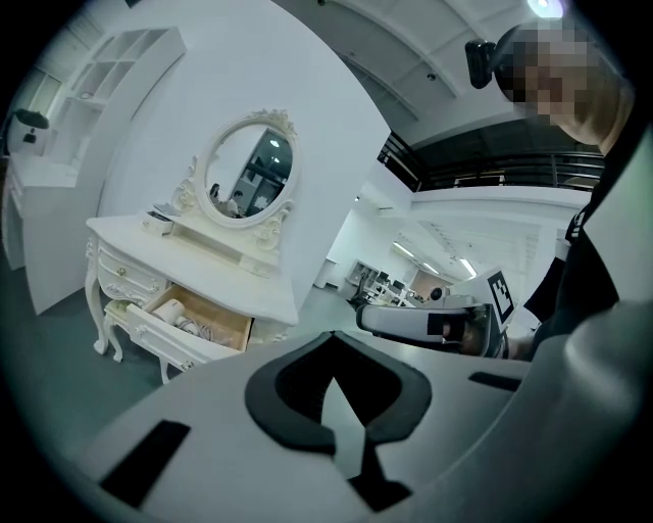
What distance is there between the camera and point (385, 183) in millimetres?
2618

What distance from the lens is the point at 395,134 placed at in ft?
8.548

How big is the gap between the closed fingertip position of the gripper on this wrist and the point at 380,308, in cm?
4.1

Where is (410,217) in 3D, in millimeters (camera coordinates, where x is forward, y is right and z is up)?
(2941, 1728, 899)

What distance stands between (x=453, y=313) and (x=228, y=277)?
71.4 cm

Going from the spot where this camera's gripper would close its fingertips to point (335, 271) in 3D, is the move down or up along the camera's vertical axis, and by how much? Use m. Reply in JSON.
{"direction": "down", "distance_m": 0.238}

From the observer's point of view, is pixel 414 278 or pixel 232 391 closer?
pixel 232 391

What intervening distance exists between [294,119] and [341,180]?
45.8cm

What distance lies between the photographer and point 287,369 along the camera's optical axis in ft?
0.206

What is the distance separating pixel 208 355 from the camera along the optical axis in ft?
0.860

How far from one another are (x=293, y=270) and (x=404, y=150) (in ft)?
12.243

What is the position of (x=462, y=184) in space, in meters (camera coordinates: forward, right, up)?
(2.212, 2.570, 1.445)

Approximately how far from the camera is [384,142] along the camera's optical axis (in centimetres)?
92.6

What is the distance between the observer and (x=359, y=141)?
85.7 centimetres

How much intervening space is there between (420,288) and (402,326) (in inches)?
239.33

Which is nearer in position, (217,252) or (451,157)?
(217,252)

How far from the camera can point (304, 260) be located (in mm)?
964

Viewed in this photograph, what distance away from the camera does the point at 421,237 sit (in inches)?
155.90

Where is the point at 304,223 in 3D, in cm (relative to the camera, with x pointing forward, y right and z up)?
(89.6, -13.9, 21.9)

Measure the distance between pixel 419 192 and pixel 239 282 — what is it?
3.390 meters

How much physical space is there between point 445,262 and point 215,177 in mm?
5674

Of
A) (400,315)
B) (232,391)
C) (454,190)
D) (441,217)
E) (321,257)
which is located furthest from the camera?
(441,217)

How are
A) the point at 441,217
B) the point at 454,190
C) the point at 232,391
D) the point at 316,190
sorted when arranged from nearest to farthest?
1. the point at 232,391
2. the point at 316,190
3. the point at 454,190
4. the point at 441,217

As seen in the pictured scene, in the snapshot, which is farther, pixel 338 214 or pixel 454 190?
pixel 454 190

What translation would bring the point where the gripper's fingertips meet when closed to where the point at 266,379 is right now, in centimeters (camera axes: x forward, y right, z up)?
(-5.6, -3.4, 0.2)

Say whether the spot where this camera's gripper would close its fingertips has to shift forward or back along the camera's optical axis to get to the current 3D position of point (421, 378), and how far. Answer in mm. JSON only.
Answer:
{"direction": "back", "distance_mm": 59}

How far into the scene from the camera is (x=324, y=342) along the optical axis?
9.3 cm
